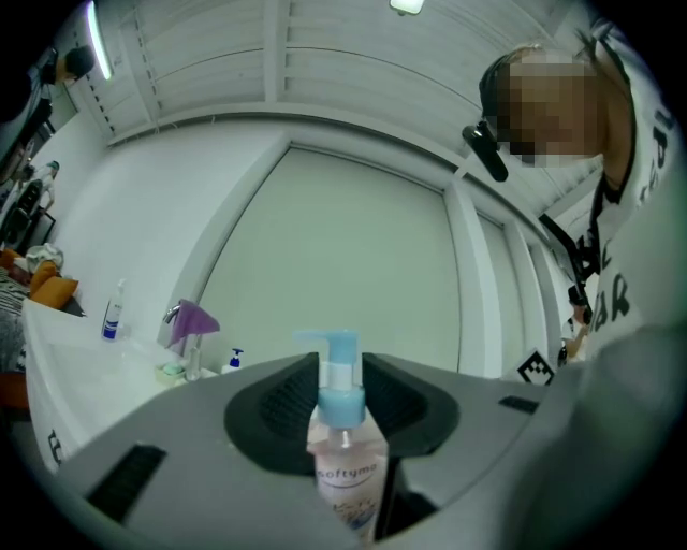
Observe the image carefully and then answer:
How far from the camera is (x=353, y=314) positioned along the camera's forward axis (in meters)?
0.825

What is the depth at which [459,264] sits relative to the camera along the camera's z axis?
108.1cm

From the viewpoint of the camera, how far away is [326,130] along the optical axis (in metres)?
1.187

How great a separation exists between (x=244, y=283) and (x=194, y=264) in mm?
267

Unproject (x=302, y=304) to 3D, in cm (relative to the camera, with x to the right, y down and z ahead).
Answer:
(-20.3, 15.0, 79.3)

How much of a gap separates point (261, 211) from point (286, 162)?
588 mm

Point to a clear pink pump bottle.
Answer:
(347, 473)

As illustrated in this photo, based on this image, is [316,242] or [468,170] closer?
[316,242]

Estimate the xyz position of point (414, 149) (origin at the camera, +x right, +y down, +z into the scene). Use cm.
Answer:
(74.8, -129.5, 135.0)

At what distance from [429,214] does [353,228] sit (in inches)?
30.04

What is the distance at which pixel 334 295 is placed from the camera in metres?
0.843

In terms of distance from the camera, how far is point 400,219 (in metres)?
1.158

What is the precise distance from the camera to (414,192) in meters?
1.342

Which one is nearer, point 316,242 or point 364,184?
point 316,242

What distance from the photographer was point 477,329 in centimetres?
80.6

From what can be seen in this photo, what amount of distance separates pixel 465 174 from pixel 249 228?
7.177ft

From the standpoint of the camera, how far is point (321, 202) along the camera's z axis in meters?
1.066

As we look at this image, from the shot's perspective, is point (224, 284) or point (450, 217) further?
point (450, 217)
